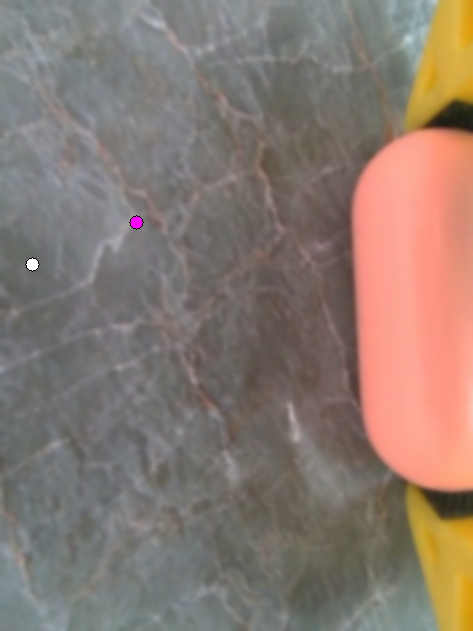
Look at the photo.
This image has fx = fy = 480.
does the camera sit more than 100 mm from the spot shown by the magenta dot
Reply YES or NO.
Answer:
NO
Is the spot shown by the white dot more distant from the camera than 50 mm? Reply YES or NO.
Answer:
YES
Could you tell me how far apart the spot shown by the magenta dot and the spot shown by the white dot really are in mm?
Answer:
The distance is about 16 mm.
